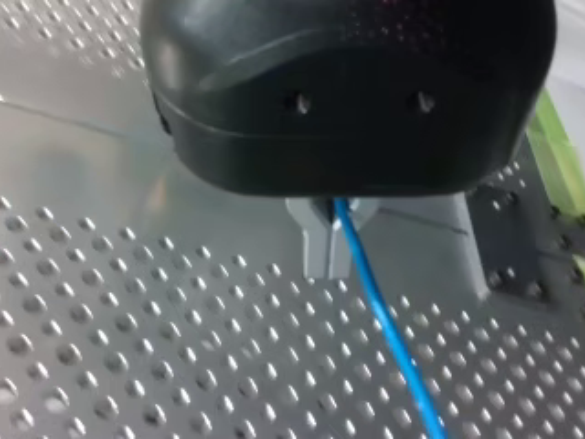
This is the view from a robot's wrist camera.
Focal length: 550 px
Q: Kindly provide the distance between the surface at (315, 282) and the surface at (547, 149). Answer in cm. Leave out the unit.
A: 29.5
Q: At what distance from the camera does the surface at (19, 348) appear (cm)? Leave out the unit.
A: 23.3
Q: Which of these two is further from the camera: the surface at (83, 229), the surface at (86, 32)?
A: surface at (86, 32)
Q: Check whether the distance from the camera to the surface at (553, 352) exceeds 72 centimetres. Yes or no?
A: No
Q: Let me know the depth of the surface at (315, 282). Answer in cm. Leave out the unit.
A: 31.0
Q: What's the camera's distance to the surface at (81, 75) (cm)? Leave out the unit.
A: 34.7
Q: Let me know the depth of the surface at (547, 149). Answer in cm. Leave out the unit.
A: 49.3
